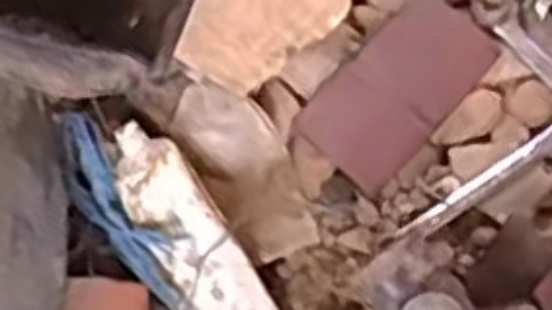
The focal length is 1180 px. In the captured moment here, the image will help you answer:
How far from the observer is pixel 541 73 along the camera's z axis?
599mm

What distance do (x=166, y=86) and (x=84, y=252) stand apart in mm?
90

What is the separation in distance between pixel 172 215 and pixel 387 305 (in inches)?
4.30

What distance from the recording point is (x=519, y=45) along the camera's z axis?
1.972 feet

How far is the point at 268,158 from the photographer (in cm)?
59.0

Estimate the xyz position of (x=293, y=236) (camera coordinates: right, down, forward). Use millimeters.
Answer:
(9, 41, 588)

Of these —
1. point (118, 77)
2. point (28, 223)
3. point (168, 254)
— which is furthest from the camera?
point (168, 254)

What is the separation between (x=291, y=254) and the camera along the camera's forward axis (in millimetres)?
591

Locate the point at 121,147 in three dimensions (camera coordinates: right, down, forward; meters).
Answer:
(-0.072, -0.004, 0.562)

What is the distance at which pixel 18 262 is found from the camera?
49.7 cm

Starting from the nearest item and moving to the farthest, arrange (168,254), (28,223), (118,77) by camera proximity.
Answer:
(118,77) → (28,223) → (168,254)

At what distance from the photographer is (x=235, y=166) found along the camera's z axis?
1.928 ft

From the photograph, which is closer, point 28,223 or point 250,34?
point 28,223

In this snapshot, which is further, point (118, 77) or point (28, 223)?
point (28, 223)

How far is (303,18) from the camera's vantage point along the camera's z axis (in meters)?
0.592

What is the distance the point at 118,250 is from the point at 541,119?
22.2cm

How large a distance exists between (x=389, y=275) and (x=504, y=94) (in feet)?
0.396

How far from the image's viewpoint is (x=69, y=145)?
57.7 centimetres

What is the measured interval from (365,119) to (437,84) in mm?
43

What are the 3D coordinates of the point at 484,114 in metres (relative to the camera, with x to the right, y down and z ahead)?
(0.106, -0.021, 0.599)

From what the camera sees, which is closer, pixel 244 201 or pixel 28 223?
pixel 28 223

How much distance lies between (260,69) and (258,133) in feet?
0.104

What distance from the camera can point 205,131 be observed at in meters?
0.582
